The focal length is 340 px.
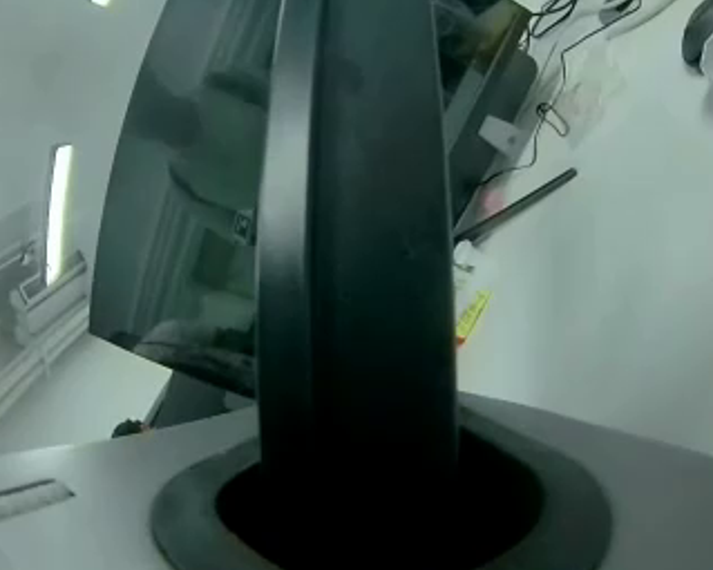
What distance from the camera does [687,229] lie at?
0.17 meters

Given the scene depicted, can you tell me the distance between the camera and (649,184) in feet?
0.67

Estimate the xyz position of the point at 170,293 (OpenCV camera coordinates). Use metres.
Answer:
(-0.239, 0.018, 0.418)

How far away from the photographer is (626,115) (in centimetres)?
23.3

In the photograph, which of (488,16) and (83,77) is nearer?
(488,16)

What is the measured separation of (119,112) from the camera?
2542 mm

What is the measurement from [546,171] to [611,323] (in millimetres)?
209

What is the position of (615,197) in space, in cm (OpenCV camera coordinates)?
(22.5, -6.7, 23.7)

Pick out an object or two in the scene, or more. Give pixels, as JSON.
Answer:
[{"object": "keyboard", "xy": [352, 197]}]

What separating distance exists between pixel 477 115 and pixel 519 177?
113 millimetres

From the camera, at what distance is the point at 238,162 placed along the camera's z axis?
34.4cm

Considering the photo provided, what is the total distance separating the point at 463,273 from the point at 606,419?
26.7 cm

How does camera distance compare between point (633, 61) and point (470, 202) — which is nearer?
point (633, 61)

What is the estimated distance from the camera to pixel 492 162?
1.493 ft

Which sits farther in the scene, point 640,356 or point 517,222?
point 517,222

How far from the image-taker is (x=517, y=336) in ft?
1.06

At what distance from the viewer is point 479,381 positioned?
1.182 ft

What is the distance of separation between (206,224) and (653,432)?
44.6cm
